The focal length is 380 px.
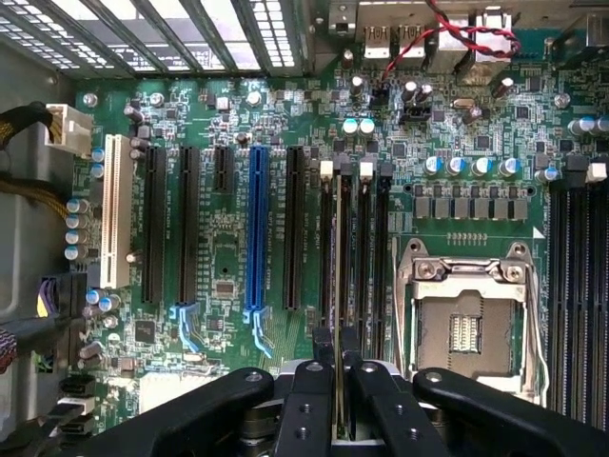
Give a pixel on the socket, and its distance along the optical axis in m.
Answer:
(466, 329), 0.202 m

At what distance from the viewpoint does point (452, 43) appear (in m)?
0.180

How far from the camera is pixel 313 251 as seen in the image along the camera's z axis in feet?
0.693

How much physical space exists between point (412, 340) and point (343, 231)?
2.76 inches

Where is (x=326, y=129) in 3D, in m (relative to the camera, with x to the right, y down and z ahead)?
(0.013, -0.058, 0.213)

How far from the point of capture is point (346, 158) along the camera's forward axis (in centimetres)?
20.9

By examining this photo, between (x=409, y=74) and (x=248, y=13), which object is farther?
(x=409, y=74)

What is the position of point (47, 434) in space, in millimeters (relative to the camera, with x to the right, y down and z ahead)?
(-138, 108, 199)

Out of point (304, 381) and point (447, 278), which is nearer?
point (304, 381)

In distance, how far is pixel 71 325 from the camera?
0.682ft

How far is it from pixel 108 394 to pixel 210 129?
16.8 centimetres

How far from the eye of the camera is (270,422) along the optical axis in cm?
9.8

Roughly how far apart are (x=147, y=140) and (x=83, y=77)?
56 millimetres

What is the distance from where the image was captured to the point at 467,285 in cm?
19.7

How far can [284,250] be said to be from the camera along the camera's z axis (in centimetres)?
21.0

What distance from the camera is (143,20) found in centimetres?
16.4

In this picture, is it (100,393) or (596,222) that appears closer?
(596,222)

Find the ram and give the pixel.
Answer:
[339,286]

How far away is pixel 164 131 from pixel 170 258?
0.075 metres
